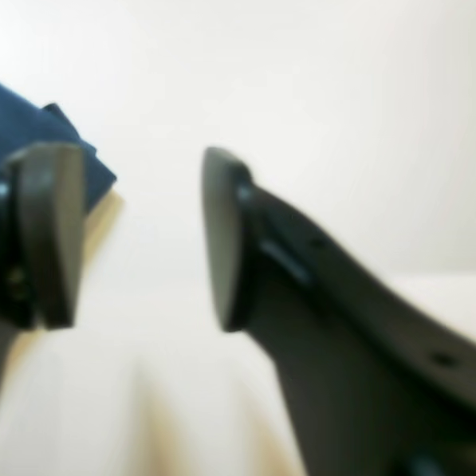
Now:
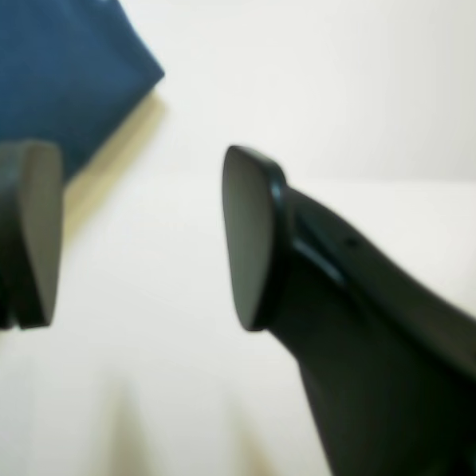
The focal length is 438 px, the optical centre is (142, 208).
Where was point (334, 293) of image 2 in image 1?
on the gripper
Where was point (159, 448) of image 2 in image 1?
out of view
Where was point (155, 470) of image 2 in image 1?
out of view
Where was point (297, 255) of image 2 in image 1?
on the gripper
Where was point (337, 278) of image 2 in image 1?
on the gripper
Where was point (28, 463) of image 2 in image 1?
out of view
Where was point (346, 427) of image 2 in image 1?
on the gripper
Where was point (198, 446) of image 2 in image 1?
out of view
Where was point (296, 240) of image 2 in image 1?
on the gripper
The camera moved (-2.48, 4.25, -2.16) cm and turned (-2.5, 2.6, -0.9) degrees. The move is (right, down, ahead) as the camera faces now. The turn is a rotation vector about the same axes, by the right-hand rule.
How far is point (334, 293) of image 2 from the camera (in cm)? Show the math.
In image 1: it moves with the camera, so can't triangulate
Depth by eye ≈ 7.2 cm
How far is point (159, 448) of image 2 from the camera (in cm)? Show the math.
In image 1: out of view, so can't triangulate
Depth by eye ≈ 20.3 cm
